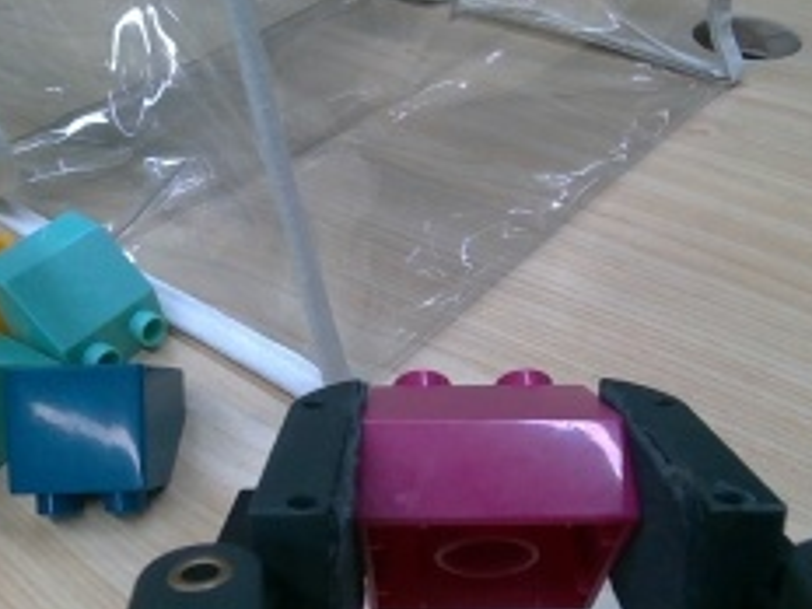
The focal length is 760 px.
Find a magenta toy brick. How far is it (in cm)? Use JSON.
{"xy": [495, 463], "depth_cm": 8.5}
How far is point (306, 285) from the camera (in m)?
0.178
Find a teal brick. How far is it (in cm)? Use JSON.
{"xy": [71, 292], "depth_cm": 20.1}
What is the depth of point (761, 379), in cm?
20.5
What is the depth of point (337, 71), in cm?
33.7
